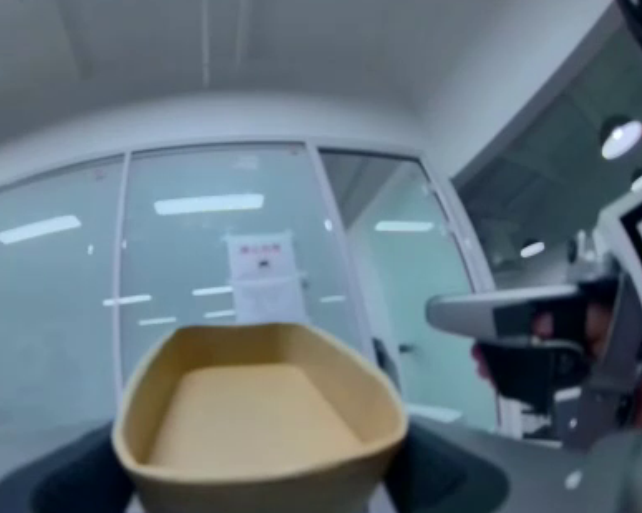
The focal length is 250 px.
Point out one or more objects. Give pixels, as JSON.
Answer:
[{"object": "container", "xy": [261, 429]}]

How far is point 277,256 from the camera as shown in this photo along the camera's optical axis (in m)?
1.148

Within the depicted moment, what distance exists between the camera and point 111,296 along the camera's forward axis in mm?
808

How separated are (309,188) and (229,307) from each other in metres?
0.797

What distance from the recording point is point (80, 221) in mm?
890

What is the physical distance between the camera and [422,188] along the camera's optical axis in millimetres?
1917

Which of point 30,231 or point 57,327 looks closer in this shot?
point 57,327

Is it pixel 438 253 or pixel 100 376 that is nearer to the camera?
pixel 100 376

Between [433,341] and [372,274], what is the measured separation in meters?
0.697

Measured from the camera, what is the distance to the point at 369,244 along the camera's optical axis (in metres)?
2.133

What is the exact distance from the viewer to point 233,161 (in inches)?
52.18

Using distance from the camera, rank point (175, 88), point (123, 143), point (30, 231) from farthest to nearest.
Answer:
point (175, 88) > point (123, 143) > point (30, 231)

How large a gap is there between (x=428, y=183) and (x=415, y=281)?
0.730 meters

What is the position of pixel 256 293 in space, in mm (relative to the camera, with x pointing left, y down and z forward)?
(274, 155, 1038)

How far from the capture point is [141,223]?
99.4 cm

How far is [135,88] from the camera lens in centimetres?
140.4

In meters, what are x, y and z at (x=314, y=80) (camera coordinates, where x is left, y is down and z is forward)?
(-0.007, -1.498, 1.989)

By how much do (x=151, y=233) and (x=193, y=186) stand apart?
0.335 meters
